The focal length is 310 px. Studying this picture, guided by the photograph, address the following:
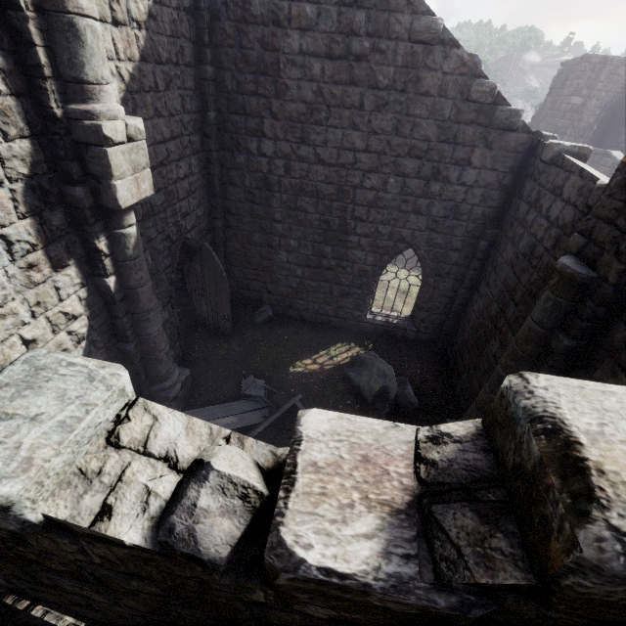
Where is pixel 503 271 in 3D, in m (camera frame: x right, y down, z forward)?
(5.11, -1.12, 8.41)

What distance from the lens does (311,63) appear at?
306 inches

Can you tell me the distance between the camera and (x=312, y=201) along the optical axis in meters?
9.63

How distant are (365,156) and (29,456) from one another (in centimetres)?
921

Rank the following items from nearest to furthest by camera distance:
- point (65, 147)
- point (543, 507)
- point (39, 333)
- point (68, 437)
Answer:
1. point (543, 507)
2. point (68, 437)
3. point (65, 147)
4. point (39, 333)

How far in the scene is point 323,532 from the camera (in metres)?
1.40

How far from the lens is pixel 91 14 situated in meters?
4.23

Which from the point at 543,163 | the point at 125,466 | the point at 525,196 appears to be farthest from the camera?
the point at 525,196

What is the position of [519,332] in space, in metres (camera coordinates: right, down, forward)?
(4.00, 0.37, 6.05)

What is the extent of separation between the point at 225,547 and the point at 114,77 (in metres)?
7.37

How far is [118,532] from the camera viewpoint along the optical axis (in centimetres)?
157

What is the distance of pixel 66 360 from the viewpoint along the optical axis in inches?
78.2

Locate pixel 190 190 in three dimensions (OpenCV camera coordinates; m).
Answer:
(-3.39, -3.39, 8.63)

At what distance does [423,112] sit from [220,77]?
5.36 metres

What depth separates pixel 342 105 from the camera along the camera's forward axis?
812 centimetres

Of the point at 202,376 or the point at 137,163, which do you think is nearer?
the point at 137,163

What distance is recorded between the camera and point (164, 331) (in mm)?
8109

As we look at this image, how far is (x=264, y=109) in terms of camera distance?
8461mm

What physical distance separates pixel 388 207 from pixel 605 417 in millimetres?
8837

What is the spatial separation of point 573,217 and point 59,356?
809cm

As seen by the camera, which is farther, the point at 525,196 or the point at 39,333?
the point at 525,196

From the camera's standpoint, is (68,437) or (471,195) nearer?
(68,437)

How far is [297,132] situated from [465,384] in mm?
8776
